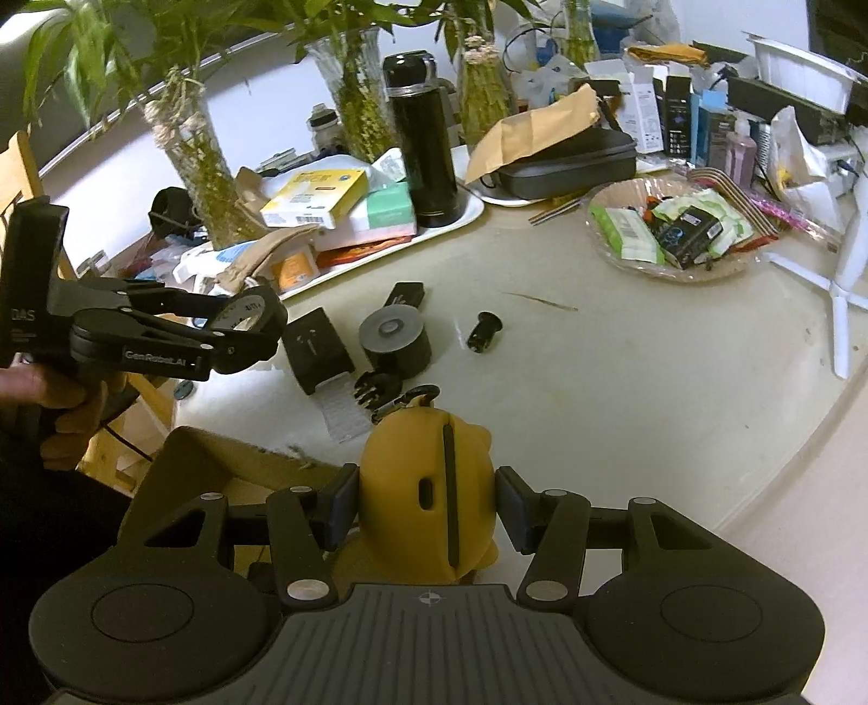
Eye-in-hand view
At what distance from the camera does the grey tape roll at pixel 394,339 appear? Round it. Roughly 34 cm from the viewpoint.
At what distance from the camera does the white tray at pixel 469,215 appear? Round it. Roughly 51 cm from the viewpoint.
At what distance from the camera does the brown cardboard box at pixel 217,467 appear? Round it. Roughly 30 cm from the viewpoint.
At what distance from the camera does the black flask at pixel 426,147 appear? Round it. Roughly 44 cm from the viewpoint.
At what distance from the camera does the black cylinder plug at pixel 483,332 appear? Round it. Roughly 35 cm from the viewpoint.
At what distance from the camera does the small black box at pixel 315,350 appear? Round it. Roughly 36 cm from the viewpoint.
